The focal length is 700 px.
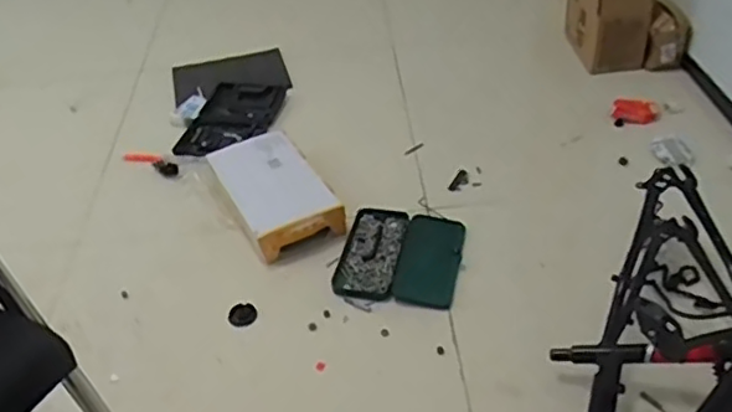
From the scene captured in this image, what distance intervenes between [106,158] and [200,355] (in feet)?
2.452

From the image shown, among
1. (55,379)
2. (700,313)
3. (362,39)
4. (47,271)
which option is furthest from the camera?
(362,39)

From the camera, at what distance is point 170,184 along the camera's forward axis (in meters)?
1.689

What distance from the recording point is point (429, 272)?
55.28 inches

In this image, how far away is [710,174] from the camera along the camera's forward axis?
5.244 feet

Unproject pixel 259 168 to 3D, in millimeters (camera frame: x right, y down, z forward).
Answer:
(-246, -88, 1614)

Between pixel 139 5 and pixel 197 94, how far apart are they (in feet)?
2.550

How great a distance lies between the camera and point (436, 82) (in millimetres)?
2011

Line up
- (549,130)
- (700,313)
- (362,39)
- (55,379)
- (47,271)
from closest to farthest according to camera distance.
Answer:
(55,379), (700,313), (47,271), (549,130), (362,39)

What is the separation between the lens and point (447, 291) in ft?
4.490

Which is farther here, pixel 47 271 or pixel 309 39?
pixel 309 39

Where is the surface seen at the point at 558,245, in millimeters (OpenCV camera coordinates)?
(413, 84, 1490)

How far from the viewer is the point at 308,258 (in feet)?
4.729

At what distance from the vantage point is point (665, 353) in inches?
41.60

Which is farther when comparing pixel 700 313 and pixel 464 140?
pixel 464 140

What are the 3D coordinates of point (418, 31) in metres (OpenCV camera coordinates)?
(0.169, -0.559, 2.233)

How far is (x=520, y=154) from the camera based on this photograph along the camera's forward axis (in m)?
1.691

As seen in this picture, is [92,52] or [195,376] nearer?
[195,376]

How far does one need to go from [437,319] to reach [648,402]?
38.7 centimetres

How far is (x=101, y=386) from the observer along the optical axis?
1264 mm

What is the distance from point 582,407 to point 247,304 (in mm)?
646

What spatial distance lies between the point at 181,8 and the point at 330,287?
1.446 m

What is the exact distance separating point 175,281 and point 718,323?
103.4cm
